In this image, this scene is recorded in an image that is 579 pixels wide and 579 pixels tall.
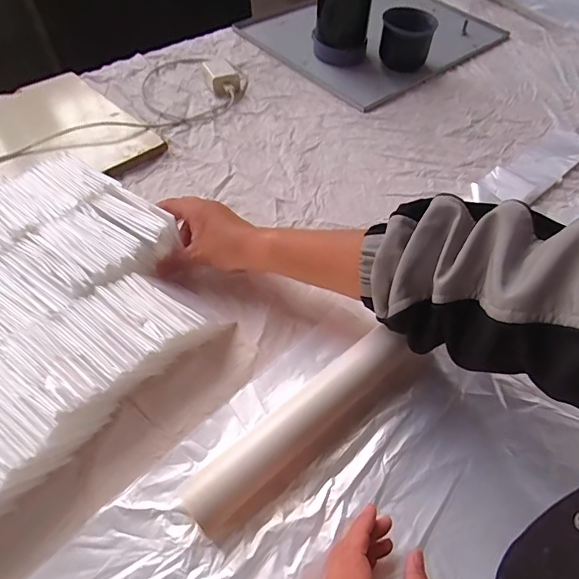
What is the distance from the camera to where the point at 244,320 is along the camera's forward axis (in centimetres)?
43.6

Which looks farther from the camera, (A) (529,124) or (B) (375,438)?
(A) (529,124)

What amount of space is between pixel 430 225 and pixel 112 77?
603 mm

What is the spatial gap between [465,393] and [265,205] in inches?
12.54

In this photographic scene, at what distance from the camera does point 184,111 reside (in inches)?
25.53

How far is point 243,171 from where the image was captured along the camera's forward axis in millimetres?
571

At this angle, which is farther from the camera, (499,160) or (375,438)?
(499,160)

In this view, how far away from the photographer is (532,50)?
80.1cm

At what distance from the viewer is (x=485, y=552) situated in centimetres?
31.2

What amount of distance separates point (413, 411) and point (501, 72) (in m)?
0.675

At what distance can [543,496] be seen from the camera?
1.095 ft

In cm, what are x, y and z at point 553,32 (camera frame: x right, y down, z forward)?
(53.4, -51.7, 85.0)

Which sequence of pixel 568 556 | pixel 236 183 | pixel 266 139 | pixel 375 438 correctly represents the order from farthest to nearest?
pixel 266 139 > pixel 236 183 > pixel 375 438 > pixel 568 556

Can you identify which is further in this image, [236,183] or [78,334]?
[236,183]

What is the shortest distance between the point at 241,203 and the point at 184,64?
1.141 ft

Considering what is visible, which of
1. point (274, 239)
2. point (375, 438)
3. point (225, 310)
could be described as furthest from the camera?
point (225, 310)

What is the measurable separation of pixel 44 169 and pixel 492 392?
20.01 inches

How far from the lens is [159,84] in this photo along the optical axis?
690 millimetres

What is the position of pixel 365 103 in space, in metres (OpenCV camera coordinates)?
(0.121, -0.293, 0.684)

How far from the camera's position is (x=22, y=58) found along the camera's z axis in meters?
1.486

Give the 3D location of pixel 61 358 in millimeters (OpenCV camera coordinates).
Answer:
(-181, 56, 352)

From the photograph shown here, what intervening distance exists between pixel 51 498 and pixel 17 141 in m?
1.768

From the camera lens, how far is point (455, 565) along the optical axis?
306 millimetres
